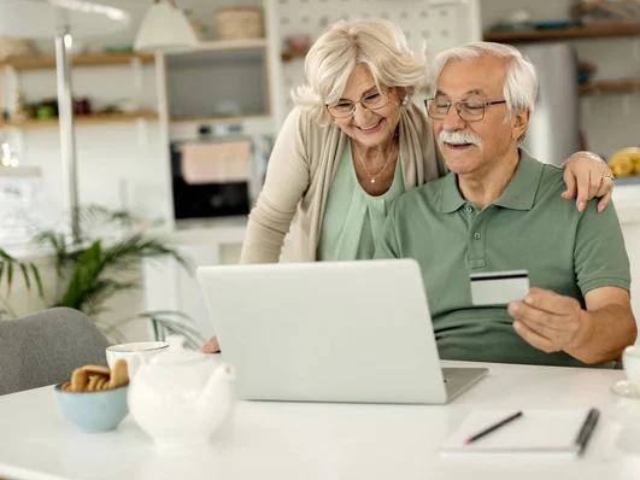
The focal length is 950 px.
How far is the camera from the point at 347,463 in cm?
113

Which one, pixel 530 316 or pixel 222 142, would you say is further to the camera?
pixel 222 142

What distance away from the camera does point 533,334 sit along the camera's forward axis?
145 centimetres

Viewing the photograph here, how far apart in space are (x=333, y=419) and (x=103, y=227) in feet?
19.6

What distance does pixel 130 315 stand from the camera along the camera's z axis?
3.81 m

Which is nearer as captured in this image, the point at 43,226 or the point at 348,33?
the point at 348,33

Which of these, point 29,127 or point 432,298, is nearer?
point 432,298

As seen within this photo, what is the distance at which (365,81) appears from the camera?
2093 millimetres

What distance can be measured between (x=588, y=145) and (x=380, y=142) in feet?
18.1

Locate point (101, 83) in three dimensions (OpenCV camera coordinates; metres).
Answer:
(-1.62, -1.16, 7.00)

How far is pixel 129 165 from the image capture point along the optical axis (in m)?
7.14

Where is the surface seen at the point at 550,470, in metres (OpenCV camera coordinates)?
(0.26, 0.26, 1.05)

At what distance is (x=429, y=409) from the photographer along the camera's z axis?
1366 mm

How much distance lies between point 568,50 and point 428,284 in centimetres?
506

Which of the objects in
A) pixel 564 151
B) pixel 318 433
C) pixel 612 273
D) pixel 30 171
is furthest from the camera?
pixel 564 151

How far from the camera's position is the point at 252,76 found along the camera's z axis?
691 cm

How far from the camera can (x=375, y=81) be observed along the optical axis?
2.08 meters

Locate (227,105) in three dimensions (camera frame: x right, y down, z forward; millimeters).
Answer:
(-673, -975, 6855)

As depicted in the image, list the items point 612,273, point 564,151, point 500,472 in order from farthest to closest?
point 564,151 → point 612,273 → point 500,472

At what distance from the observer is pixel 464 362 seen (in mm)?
1762

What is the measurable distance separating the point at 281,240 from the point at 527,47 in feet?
16.1

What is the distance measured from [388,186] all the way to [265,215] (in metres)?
0.32

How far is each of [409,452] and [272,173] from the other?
1.26m
